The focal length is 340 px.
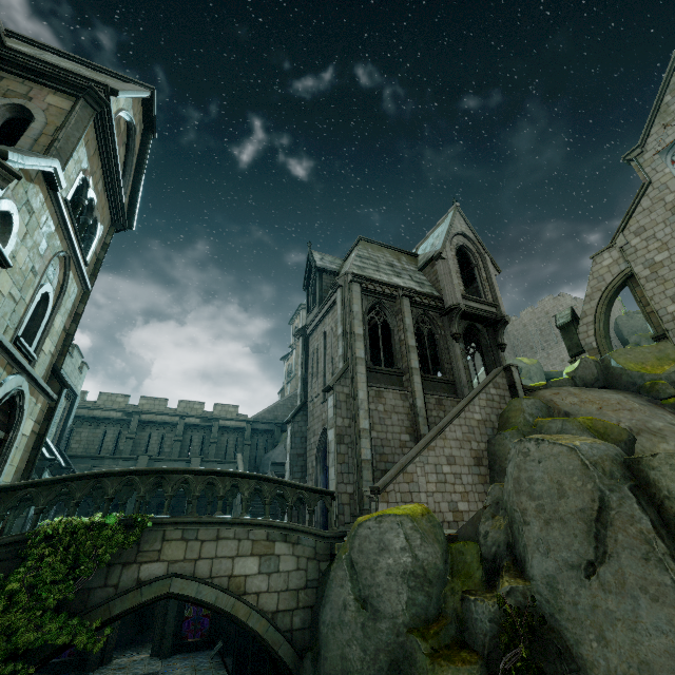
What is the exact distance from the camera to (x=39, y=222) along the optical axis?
30.7 feet

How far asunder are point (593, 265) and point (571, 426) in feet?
47.3

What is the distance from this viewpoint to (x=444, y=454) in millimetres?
13648

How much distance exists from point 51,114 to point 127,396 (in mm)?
23383

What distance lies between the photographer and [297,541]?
9648mm

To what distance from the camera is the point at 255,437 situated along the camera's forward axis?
103 ft

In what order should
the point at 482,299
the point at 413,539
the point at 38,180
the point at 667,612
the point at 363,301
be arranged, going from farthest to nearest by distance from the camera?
1. the point at 482,299
2. the point at 363,301
3. the point at 38,180
4. the point at 413,539
5. the point at 667,612

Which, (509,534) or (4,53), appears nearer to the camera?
(509,534)

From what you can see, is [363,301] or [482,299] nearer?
[363,301]

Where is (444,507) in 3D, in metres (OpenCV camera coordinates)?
(3.99, 6.35, 12.59)

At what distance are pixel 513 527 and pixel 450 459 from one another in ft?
19.3

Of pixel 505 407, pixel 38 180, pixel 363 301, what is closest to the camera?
pixel 38 180

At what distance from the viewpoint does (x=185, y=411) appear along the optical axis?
97.4ft

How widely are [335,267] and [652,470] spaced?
2127cm

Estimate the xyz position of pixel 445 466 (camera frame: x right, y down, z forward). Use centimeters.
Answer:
(429, 513, 1340)

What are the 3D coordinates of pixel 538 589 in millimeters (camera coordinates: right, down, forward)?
(3965, 4964, 6660)

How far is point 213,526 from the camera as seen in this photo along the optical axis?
891 cm

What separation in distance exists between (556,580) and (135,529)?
916 cm

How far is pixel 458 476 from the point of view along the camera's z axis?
1345 cm

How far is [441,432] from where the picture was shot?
1401 cm

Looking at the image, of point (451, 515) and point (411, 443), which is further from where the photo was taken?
point (411, 443)

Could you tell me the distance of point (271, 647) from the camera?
836 cm

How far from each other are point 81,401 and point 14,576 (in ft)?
80.5
